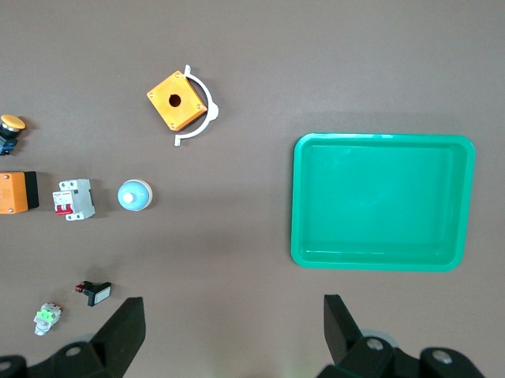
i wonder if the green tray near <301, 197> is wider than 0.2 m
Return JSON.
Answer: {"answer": true}
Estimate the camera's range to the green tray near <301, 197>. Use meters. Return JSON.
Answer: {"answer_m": 0.581}
